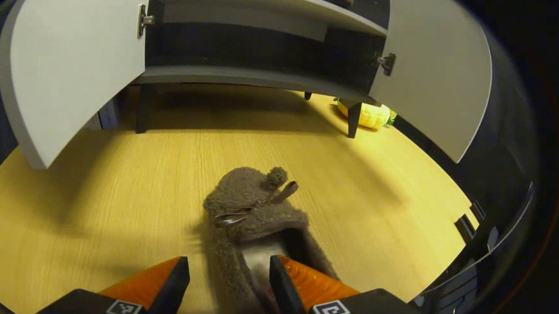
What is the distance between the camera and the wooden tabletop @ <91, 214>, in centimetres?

15.8cm.

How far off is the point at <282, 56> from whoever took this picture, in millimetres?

548mm.

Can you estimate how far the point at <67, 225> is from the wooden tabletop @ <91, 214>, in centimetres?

4.2cm.

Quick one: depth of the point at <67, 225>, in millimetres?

128mm.

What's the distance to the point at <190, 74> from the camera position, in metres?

0.265m.

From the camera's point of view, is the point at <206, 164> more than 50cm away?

No.

